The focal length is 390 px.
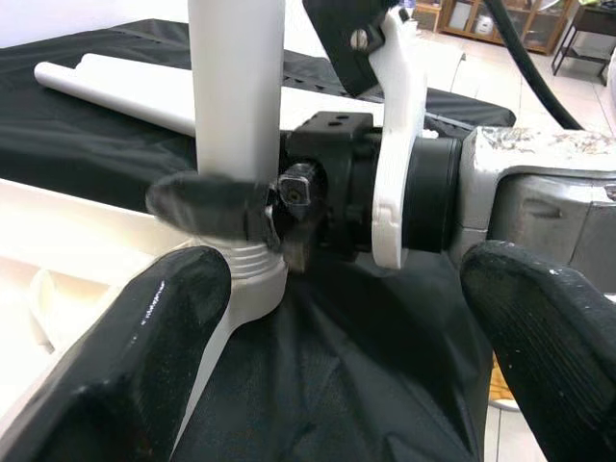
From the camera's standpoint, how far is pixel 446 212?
13.8 centimetres

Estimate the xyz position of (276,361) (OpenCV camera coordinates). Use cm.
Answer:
(-1.9, 6.5, 19.7)

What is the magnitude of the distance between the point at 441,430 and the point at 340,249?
99 mm

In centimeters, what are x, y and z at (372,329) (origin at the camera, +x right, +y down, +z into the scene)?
(3.2, 5.5, 22.0)

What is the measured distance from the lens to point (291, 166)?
15.3 cm

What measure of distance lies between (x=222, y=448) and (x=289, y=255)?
0.290 feet

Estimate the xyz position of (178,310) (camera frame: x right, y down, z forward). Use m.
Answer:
(-0.025, 0.014, 0.072)

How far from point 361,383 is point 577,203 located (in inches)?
4.96

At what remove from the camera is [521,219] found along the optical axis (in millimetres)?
125

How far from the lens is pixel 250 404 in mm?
179

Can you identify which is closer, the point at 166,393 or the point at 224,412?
the point at 166,393

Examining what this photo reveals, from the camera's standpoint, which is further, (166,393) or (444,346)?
(444,346)

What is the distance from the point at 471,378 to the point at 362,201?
12.5 centimetres

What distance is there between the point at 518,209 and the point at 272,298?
130 millimetres

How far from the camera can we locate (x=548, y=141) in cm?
13.3

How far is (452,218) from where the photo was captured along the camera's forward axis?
14.2 cm

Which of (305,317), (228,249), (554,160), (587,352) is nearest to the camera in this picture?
(587,352)

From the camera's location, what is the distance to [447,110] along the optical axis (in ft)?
1.766

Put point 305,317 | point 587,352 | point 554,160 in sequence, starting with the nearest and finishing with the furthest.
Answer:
1. point 587,352
2. point 554,160
3. point 305,317

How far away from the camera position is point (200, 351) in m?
0.085

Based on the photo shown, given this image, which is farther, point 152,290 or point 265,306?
point 265,306

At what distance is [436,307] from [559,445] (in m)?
0.175

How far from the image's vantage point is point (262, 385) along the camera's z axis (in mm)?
187
